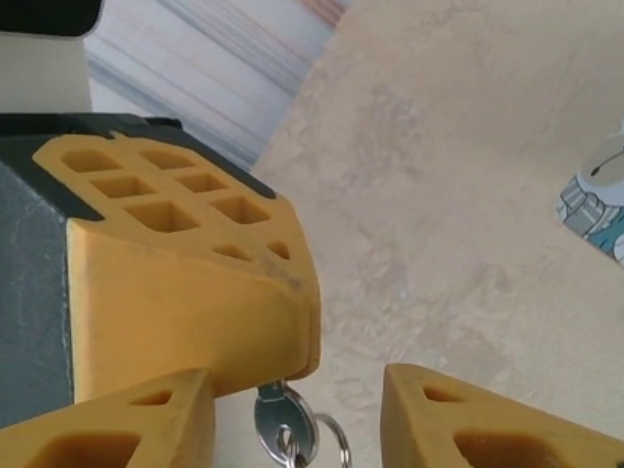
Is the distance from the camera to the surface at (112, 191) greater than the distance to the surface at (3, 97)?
No.
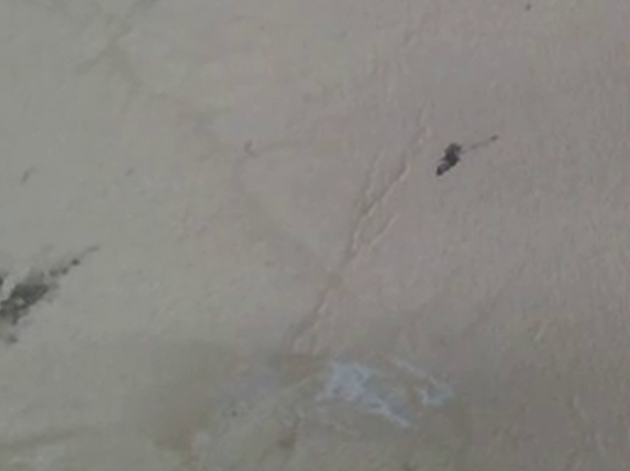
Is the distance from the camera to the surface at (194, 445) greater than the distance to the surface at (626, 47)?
No.
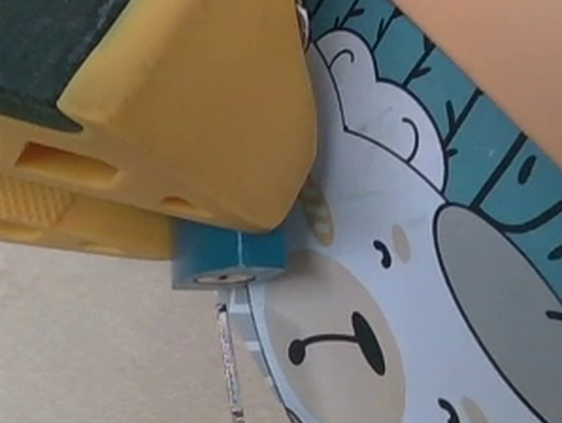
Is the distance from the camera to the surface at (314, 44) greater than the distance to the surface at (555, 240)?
Yes.
